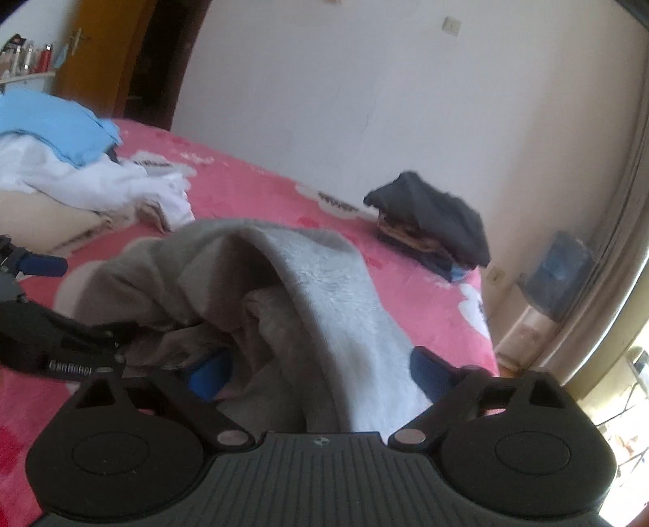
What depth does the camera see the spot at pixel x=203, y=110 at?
59.2 inches
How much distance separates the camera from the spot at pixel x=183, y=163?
25.6 inches
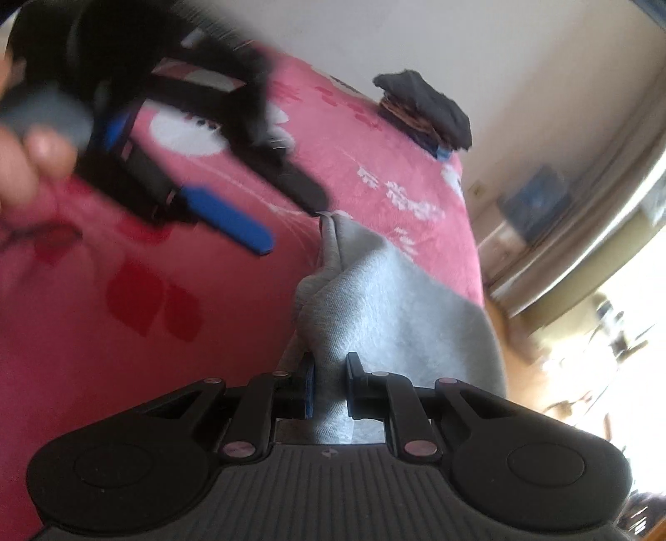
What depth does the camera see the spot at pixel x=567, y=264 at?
48.9 inches
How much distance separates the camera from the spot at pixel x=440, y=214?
20.9 inches
